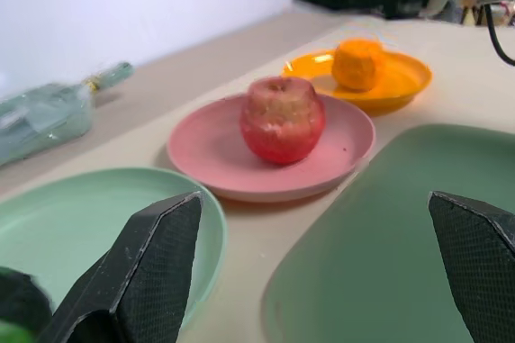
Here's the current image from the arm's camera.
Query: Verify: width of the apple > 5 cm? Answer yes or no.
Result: yes
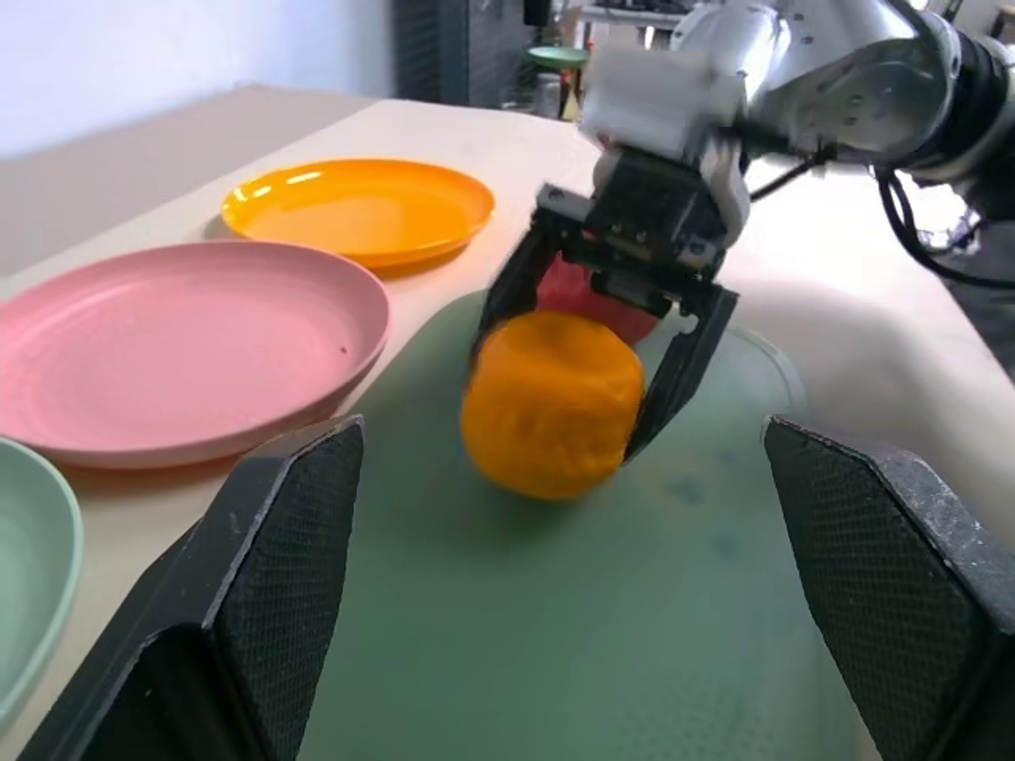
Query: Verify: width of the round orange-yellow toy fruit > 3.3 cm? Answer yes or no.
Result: yes
